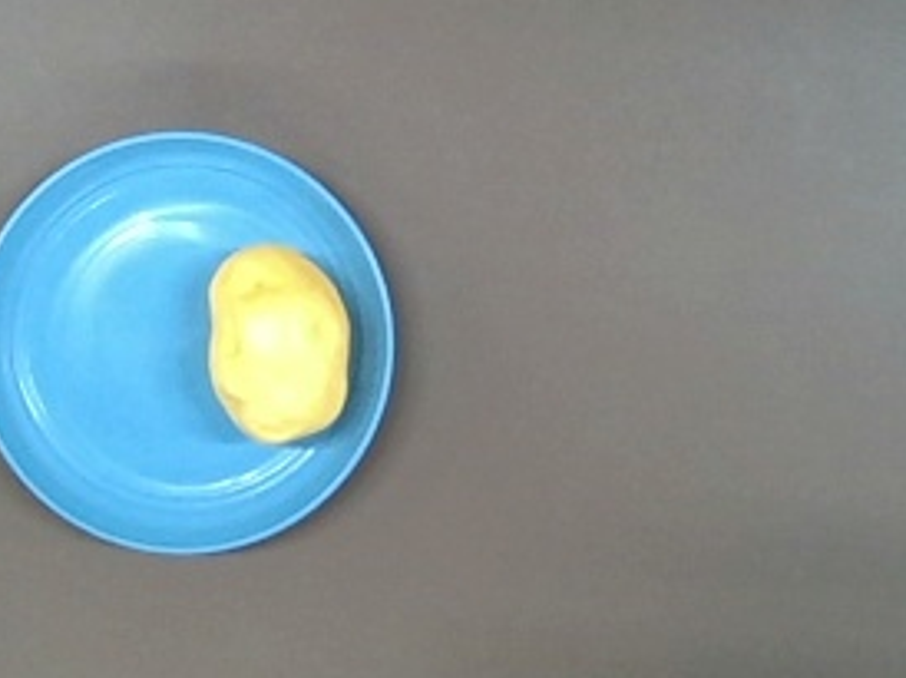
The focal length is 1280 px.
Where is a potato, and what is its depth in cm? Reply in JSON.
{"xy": [276, 342], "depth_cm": 52.7}
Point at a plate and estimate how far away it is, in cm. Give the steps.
Location: (94, 362)
Endpoints: (181, 133), (181, 553)
Apparent span = 553 - 133 = 420 px
Real span: about 20.0 cm
Distance from the camera = focal length * real span / apparent span = 1280 * 20.0 / 420 = 61.0 cm
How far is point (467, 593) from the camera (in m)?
0.625
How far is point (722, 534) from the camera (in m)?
0.622
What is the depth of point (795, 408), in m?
0.619
